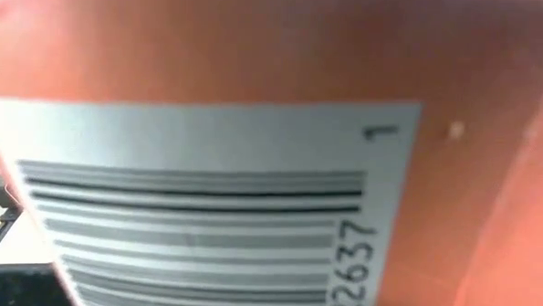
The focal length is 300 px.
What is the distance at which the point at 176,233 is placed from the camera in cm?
5.9

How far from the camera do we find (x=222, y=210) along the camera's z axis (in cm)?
5.8

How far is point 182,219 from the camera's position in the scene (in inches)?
2.30

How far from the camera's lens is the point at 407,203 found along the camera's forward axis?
0.06m

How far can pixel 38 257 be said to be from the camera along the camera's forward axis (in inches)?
15.85

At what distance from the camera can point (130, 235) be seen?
60mm

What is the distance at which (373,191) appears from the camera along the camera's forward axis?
0.06 m

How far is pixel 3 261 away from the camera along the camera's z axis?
39.6 centimetres
